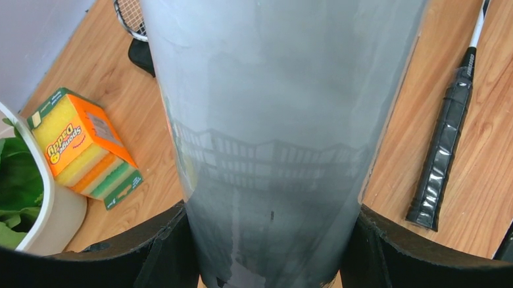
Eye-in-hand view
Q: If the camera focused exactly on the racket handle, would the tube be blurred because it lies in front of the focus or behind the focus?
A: in front of the focus
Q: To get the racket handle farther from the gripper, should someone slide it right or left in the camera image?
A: right
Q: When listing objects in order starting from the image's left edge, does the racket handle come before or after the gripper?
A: after
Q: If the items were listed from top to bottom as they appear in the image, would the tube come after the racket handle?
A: no
